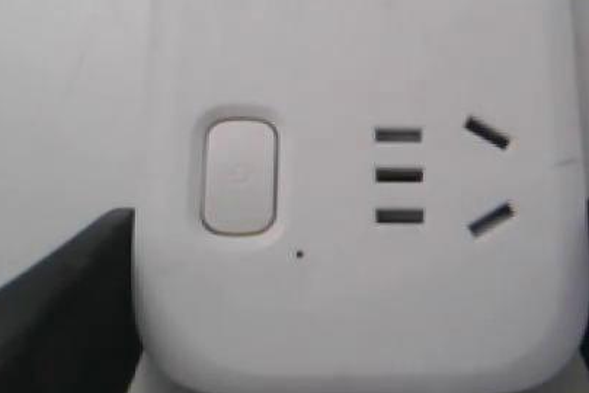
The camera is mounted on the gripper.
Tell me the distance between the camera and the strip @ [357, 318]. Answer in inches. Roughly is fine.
4 in
